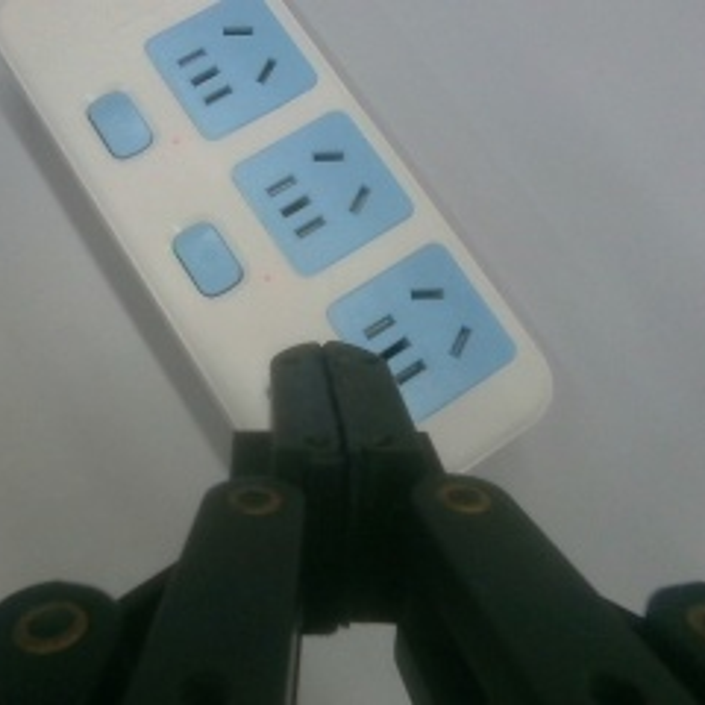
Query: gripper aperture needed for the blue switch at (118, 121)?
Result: 1.2 centimeters
